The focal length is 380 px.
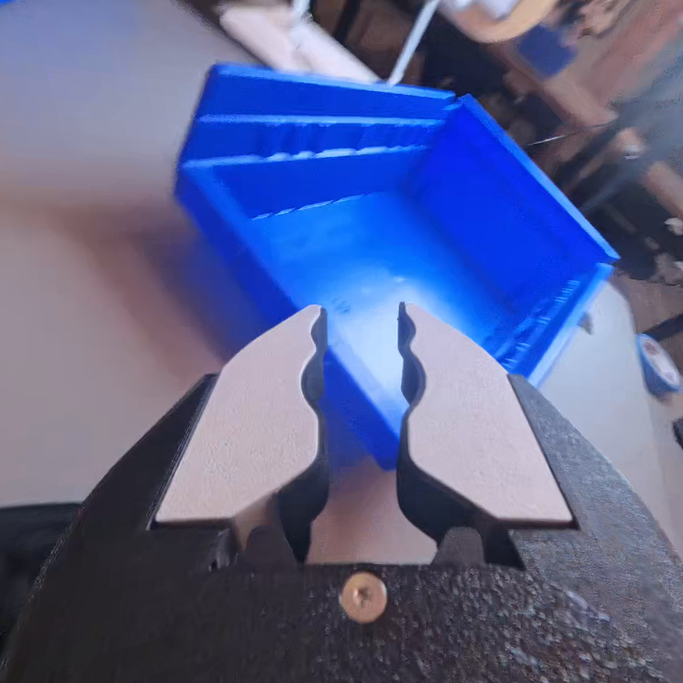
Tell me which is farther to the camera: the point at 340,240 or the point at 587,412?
the point at 587,412

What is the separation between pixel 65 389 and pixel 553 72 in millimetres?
1876

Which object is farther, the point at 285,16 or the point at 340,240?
the point at 285,16

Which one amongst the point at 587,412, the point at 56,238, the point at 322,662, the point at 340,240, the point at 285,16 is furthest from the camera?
the point at 285,16

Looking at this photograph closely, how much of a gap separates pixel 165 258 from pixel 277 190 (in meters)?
0.095

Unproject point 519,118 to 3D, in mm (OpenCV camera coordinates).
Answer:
(703, -874, 1406)

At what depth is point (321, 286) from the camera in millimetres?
285

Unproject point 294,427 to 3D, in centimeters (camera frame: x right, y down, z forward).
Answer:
(-0.9, 1.8, 8.1)

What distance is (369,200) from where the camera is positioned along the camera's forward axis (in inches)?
14.84

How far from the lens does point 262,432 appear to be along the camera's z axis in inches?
3.16

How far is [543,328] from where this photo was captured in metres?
0.248

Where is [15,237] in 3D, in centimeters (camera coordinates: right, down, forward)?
(-16.7, -5.4, 20.4)

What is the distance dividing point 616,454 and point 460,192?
1.011 ft

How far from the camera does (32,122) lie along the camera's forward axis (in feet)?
0.804

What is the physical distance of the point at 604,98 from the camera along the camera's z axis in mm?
1966

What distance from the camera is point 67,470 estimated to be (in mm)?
166

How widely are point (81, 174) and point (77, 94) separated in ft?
0.267

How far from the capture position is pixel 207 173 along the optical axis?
21.3 centimetres

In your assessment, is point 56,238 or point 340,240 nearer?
point 56,238

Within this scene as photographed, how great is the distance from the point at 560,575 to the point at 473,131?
404 mm

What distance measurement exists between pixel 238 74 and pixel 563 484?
224 mm

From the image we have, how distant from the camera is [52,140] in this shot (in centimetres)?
24.5

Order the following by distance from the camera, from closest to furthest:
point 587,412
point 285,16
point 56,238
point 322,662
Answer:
point 322,662, point 56,238, point 587,412, point 285,16
